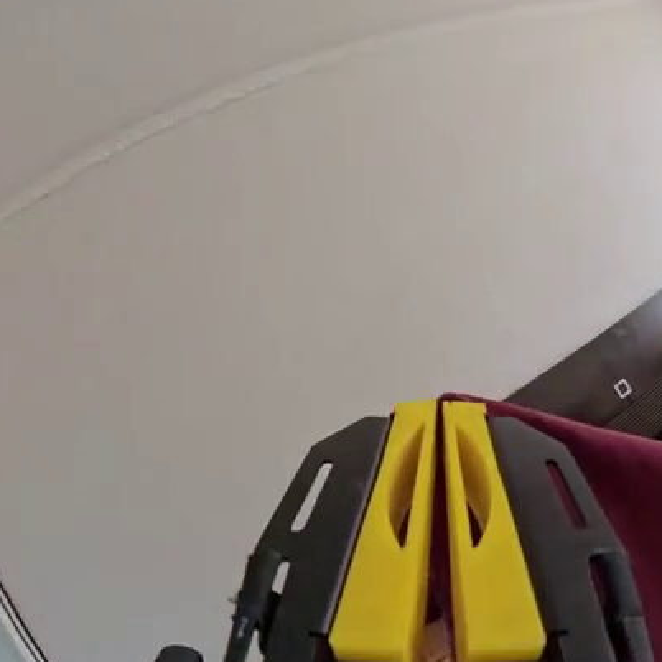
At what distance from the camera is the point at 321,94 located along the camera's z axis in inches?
96.97

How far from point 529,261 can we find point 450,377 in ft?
2.637

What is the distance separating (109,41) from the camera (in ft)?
6.044

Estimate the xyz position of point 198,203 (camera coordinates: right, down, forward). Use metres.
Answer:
(-0.691, -0.638, 2.311)

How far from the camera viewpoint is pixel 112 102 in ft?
7.126

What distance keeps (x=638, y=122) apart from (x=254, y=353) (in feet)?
9.677

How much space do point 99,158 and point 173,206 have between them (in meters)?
0.573

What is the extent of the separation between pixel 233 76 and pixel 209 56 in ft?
0.705

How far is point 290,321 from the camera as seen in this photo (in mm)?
2216

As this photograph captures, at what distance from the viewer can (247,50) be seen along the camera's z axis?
2271 millimetres

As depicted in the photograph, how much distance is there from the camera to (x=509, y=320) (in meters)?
2.291

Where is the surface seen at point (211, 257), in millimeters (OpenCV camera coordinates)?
(-591, -353, 2255)

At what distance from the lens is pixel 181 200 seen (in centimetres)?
231.1

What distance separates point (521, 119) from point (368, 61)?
100.0cm

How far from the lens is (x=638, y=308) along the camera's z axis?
92.08 inches

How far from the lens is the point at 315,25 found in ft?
7.500

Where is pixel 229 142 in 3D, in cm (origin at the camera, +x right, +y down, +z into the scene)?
(-57.3, -99.4, 238.7)

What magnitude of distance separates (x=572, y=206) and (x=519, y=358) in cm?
100.7
